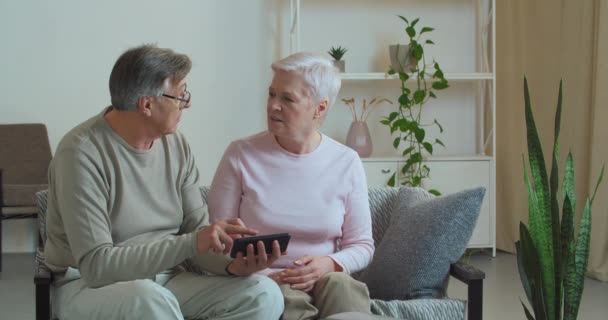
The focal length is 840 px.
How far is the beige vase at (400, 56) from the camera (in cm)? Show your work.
Edges: (407, 44), (407, 72)
Actual size ≈ 17.2 cm
Apparent size = 72 - 44 = 28 px
Distance = focal length * actual size / apparent size = 840 * 17.2 / 28 = 516.0 cm
